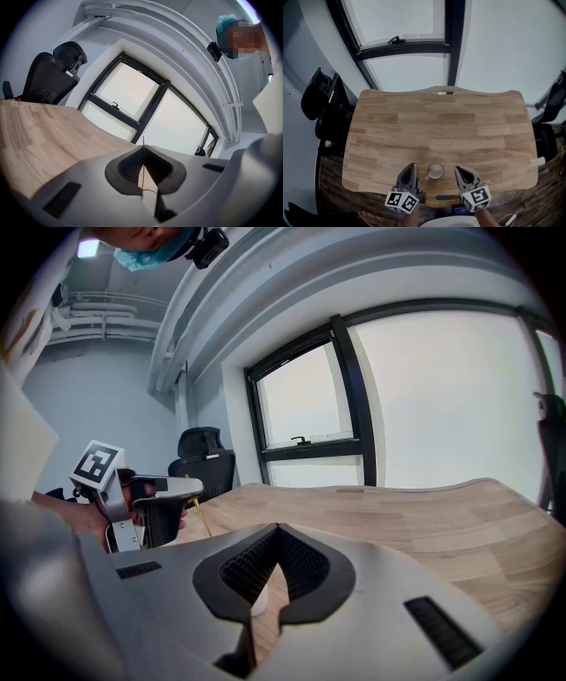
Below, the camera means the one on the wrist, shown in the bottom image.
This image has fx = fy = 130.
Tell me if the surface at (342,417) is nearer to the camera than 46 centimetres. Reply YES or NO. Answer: NO
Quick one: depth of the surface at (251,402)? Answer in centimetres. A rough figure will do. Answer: 116
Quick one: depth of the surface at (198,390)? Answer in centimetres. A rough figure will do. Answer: 129
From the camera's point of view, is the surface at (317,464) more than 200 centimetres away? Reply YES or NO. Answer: NO
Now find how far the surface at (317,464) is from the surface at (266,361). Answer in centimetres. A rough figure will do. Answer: 97
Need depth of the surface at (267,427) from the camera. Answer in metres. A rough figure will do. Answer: 1.20
